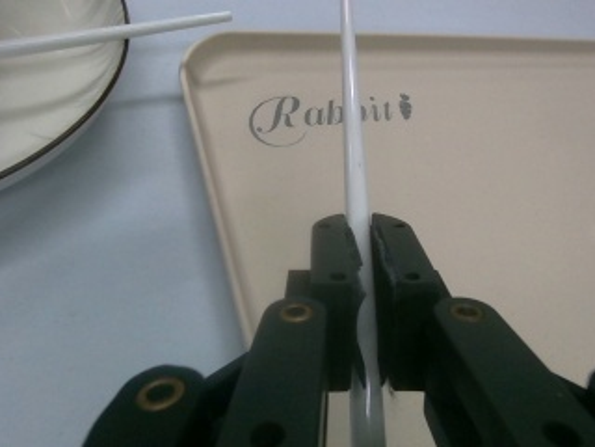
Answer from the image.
How far is the spot at 222,347 from where the picture was taken? (in centimeters) Roughly is fine.
Answer: The depth is 15 cm.
Answer this for the image: the spot at 138,118 closer to the camera than the spot at 12,412? Yes or no?
Answer: no
Tell me: the spot at 25,362 or the spot at 157,66, which is nearer the camera?
Answer: Closer: the spot at 25,362
Estimate how far from the lens the spot at 560,274 is. (in centimeters) Roughly is fine.
Answer: I'd estimate 21 cm.
How far is the spot at 337,351 from where the picture was taken? (in centimeters) Roughly is fine.
Answer: Maybe 8 cm.
